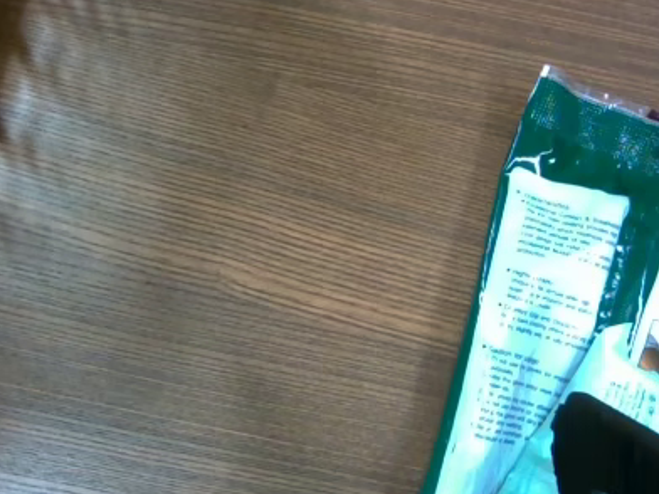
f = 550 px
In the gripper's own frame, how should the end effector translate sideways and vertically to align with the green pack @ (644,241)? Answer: 6.4 in to the right; 1.2 in down.
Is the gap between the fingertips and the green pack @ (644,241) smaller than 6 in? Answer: No.
